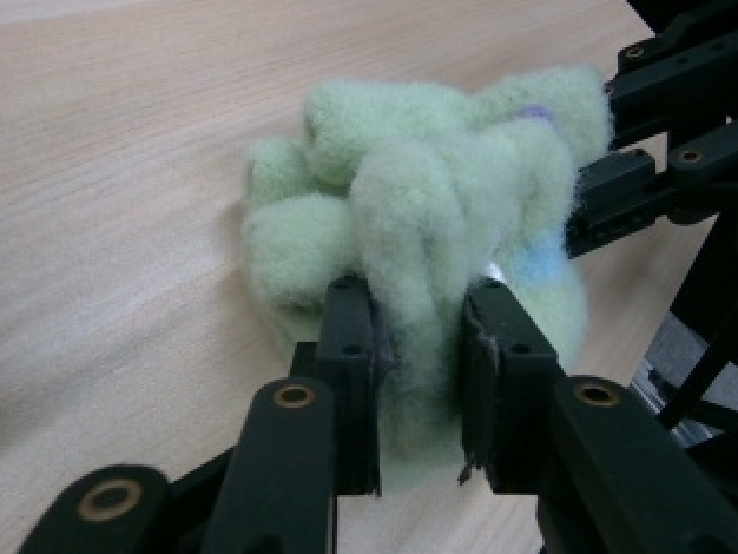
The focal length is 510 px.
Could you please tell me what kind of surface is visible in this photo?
A light wood-grain tabletop
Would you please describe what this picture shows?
Black robotic grippers are holding a soft, fuzzy, pale green item with small blue and purple patches above a table.
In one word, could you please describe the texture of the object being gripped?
Fuzzy
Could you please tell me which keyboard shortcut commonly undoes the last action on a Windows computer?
Ctrl+Z
Camera-to-surface at (67, 163) range?
11.9 centimetres
